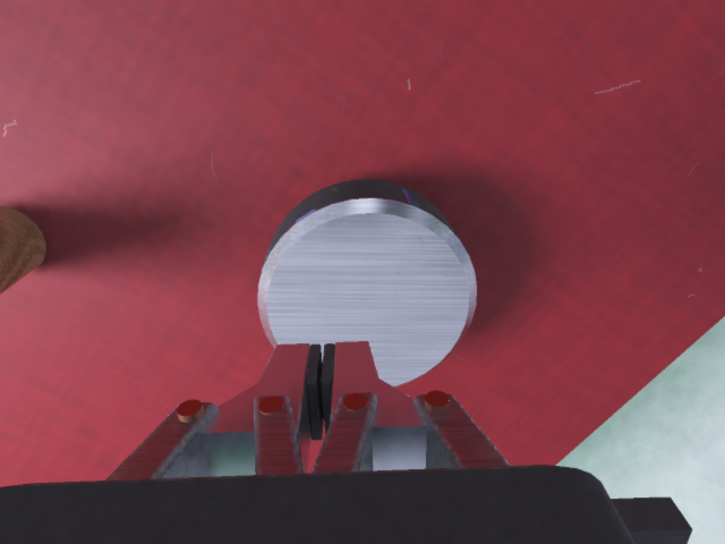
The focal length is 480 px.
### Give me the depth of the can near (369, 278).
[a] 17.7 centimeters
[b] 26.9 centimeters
a

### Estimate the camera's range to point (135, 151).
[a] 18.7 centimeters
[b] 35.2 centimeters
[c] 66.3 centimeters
a

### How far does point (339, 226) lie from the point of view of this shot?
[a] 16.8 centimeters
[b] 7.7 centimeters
a

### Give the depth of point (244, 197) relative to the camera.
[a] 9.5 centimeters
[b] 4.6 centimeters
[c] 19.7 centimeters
c

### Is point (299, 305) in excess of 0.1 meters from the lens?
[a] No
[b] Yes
b

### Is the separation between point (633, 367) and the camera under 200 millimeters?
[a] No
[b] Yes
a

